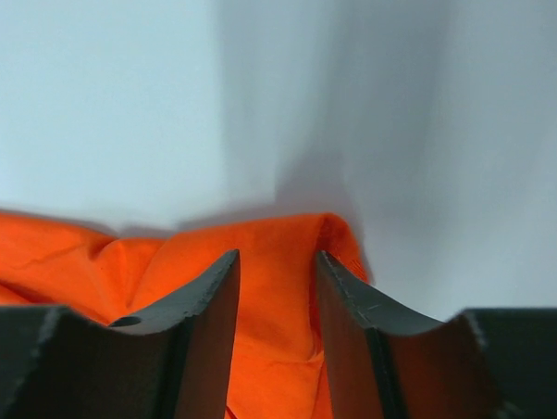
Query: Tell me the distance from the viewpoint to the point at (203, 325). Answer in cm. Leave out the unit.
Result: 8.1
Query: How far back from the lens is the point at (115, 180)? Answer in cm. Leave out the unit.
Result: 22.8
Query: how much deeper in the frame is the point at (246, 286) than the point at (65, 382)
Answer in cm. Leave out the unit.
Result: 13.0
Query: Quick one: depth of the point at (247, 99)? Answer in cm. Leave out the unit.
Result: 17.1
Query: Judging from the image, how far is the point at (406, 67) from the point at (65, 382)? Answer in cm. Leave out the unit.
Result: 14.8
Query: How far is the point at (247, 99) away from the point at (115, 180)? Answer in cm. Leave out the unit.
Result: 11.3
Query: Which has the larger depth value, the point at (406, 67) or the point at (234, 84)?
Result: point at (234, 84)
